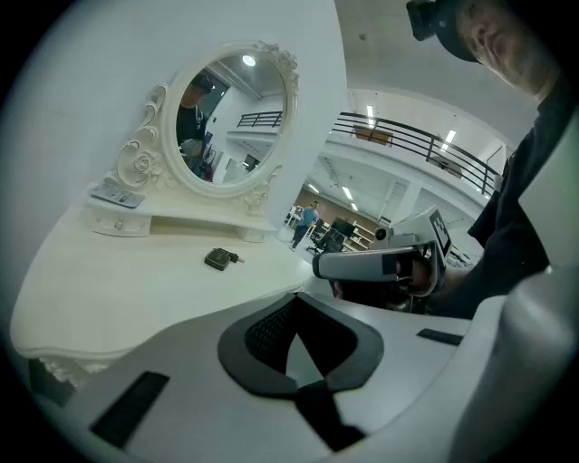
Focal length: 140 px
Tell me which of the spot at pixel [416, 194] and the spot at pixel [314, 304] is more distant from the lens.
The spot at pixel [416, 194]
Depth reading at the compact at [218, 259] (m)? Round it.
0.38 m
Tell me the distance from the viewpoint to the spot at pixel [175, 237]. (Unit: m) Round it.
0.37 m
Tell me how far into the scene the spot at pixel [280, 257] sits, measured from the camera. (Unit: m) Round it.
0.66 m
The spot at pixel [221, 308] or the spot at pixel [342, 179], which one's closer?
The spot at pixel [221, 308]
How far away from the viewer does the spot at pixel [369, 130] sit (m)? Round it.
2.47 m
